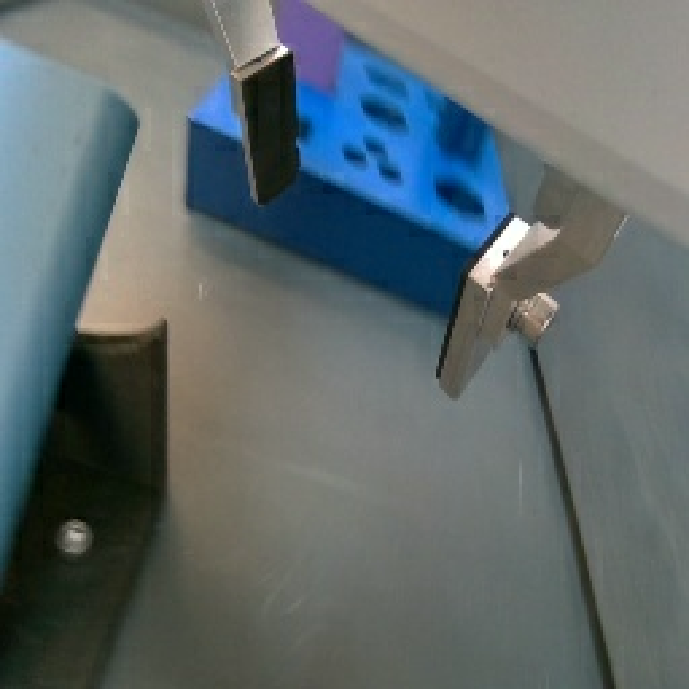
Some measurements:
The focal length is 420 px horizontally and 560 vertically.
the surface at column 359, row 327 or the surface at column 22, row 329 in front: The surface at column 22, row 329.
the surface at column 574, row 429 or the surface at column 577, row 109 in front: The surface at column 577, row 109.
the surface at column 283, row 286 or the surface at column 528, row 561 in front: The surface at column 528, row 561.
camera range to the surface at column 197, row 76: 41.7 centimetres.
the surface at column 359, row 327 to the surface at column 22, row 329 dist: 19.0 centimetres.
